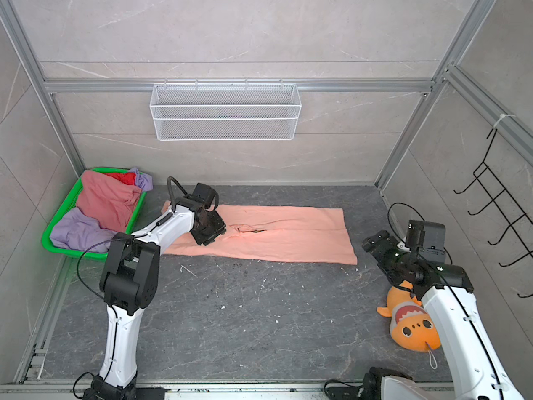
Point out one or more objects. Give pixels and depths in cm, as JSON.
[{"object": "dusty rose t-shirt", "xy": [111, 201], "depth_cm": 107.0}, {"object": "red t-shirt", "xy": [129, 178], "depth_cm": 107.7}]
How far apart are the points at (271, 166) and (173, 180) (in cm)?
46.9
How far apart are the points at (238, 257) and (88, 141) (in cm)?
67.7
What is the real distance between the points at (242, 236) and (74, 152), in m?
0.674
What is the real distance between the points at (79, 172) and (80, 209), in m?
0.190
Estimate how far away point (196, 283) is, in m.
0.962
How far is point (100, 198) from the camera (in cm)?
107.4
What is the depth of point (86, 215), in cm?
105.7
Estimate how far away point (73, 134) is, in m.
1.092
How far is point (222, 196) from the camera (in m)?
1.195
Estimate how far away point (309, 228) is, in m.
1.088
